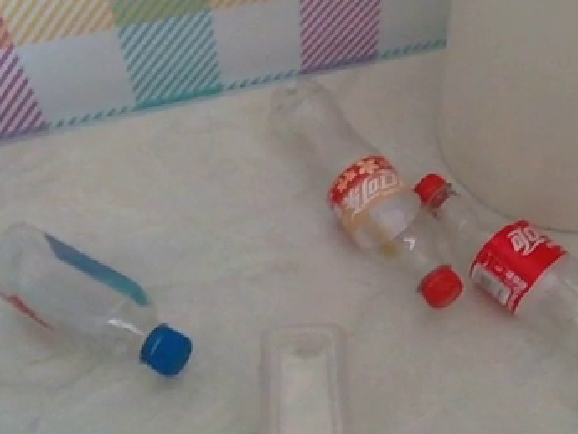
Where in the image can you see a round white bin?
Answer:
(573, 71)
